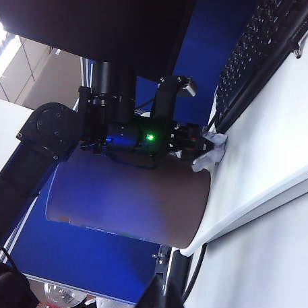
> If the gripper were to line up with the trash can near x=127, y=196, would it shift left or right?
Left, as far as I can tell.
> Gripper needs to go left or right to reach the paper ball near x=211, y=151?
Right, no doubt.
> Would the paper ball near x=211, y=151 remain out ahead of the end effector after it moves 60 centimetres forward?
no
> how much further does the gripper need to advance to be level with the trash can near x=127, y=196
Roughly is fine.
The trash can near x=127, y=196: 34 centimetres.
